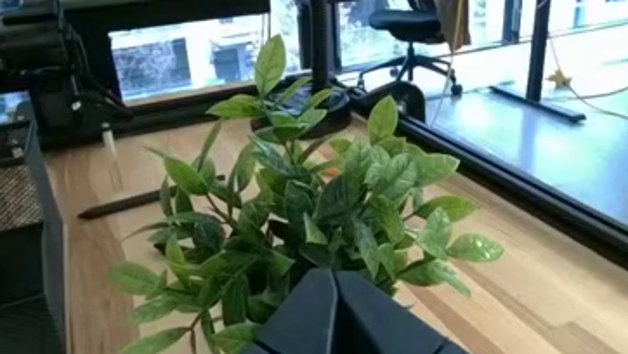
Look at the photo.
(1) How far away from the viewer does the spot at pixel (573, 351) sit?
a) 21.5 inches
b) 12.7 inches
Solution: b) 12.7 inches
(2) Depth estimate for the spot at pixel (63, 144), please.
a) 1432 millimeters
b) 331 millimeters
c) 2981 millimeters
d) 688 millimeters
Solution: d) 688 millimeters
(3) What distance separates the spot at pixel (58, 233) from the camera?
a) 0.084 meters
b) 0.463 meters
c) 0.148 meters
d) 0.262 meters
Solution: b) 0.463 meters
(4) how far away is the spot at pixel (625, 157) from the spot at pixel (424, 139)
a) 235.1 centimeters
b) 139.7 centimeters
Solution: a) 235.1 centimeters
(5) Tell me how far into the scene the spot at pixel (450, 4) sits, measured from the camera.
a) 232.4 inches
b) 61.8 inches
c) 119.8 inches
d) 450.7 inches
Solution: c) 119.8 inches
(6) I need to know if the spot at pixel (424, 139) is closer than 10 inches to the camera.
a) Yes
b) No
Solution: b) No
